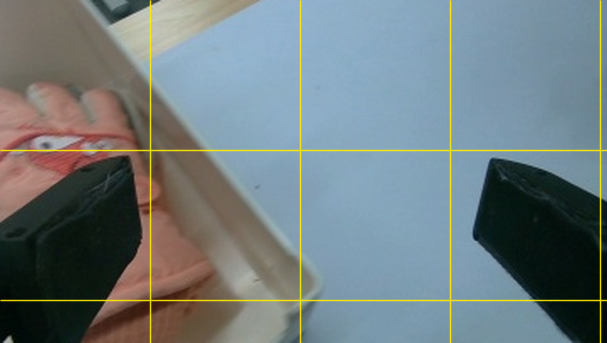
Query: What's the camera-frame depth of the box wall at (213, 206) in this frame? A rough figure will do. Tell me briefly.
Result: Roughly 11 in from the viewpoint.
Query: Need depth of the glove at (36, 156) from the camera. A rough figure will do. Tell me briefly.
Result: The camera is 7 in from the glove at (36, 156).
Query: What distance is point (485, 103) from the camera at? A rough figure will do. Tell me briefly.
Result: The depth is 13 in.
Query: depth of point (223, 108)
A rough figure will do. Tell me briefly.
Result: The depth is 13 in.
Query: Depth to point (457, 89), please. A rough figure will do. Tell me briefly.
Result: Somewhere near 14 in.
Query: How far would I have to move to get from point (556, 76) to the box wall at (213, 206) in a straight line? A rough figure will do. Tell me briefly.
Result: That's roughly 13 in.
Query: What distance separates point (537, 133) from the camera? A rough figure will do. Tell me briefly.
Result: Maybe 13 in.
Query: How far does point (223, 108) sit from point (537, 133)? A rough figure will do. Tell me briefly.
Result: That's roughly 11 in.
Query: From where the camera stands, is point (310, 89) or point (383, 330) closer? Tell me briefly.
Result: I'd say point (383, 330).
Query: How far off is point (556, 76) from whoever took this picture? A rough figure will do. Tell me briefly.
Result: It's roughly 14 in from the lens.
